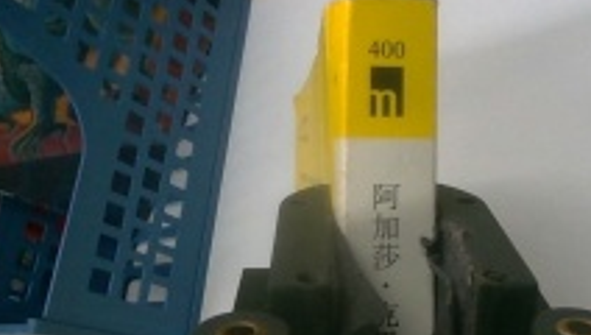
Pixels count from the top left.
So how far away from us is pixel column 380, row 118 in this picture? No need to be exact.
Answer: 9 centimeters
What's the distance to pixel column 246, row 121 from the camera position? No need to be exact.
Answer: 38 centimeters
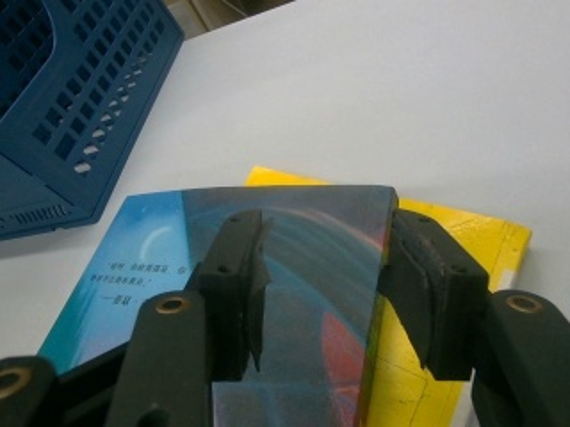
So how far away from us is pixel column 303, row 61 in this picture? No need to be exact.
Answer: 31 centimeters
What's the distance to pixel column 289, row 128 from the camera position? No need to be exact.
Answer: 27 centimeters
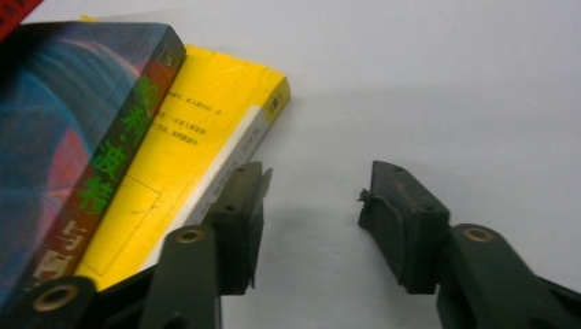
So how far away from us is pixel column 274, row 199 in this picture? No need to be exact.
Answer: 12 centimeters
What's the distance to pixel column 261, row 291 from the camera position? No need to be exact.
Answer: 10 centimeters
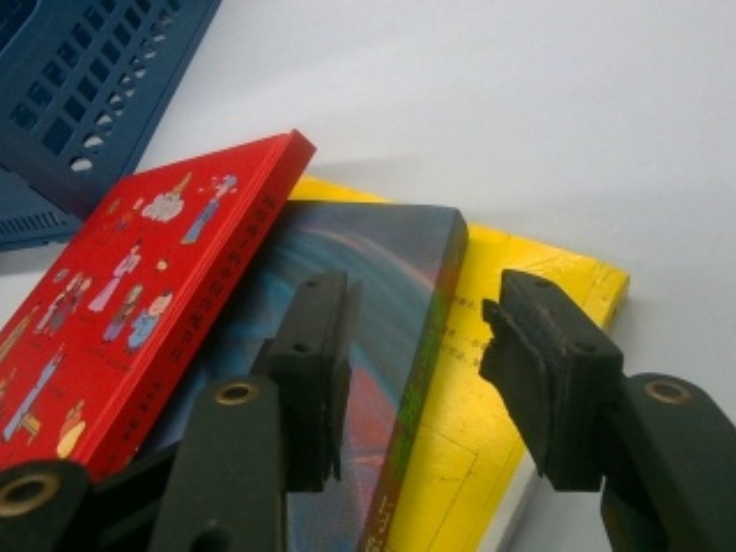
So how far away from us is pixel column 47, row 307 in this picture? No need to be exact.
Answer: 24 centimeters
What's the distance to pixel column 716, row 150 from the camera position? No need to be exact.
Answer: 17 centimeters
